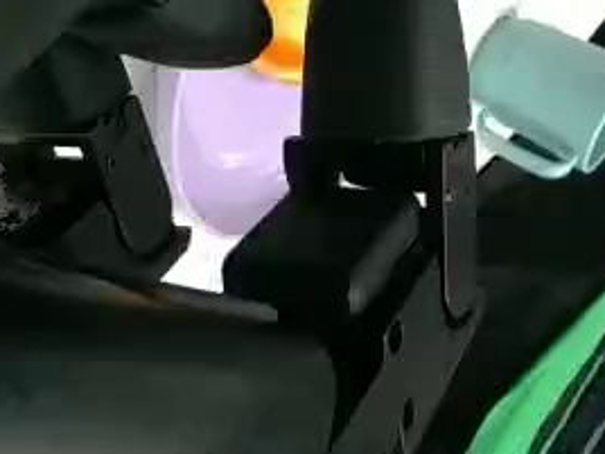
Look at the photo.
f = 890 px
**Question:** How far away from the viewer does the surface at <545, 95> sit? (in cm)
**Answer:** Roughly 54.8 cm from the viewpoint.

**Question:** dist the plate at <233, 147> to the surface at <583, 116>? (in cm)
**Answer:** Somewhere around 26.8 cm.

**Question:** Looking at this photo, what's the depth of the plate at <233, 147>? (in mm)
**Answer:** Somewhere near 366 mm.

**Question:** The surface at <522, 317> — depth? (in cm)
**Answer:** Its depth is about 100.1 cm.

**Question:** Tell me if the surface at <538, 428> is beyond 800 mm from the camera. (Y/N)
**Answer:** Y

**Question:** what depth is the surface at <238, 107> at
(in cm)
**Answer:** It's 35.8 cm away.

